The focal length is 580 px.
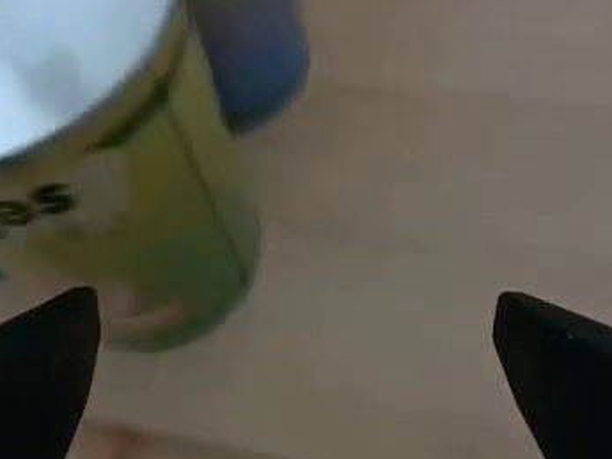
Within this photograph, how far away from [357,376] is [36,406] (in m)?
0.11

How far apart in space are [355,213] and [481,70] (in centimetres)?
7.6

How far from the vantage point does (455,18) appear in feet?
0.75

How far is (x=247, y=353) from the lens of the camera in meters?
0.17

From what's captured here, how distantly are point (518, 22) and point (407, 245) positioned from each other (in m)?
0.10

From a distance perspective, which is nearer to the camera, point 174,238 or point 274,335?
point 174,238

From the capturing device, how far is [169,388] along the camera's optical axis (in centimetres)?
16.6

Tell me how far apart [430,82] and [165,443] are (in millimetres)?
162

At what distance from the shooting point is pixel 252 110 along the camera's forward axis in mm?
200

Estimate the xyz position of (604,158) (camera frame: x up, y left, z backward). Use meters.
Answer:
(0.023, -0.097, -0.197)

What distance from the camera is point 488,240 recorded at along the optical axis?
186 millimetres

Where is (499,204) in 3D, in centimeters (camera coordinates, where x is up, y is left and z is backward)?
(0.8, -6.2, -19.2)

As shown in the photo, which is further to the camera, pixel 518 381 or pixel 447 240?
pixel 447 240

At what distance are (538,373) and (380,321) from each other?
0.08 meters

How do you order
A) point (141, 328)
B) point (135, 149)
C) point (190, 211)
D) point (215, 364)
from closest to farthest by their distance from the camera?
point (135, 149)
point (190, 211)
point (141, 328)
point (215, 364)

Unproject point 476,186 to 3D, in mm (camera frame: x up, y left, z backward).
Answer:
(14, -56, -195)

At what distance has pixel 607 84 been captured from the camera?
0.686 ft

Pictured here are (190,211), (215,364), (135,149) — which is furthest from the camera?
(215,364)

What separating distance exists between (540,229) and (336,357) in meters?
0.08

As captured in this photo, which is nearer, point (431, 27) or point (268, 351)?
point (268, 351)

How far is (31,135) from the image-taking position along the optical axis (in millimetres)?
85

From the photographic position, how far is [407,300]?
178 millimetres

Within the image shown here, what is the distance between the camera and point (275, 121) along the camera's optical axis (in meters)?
0.21
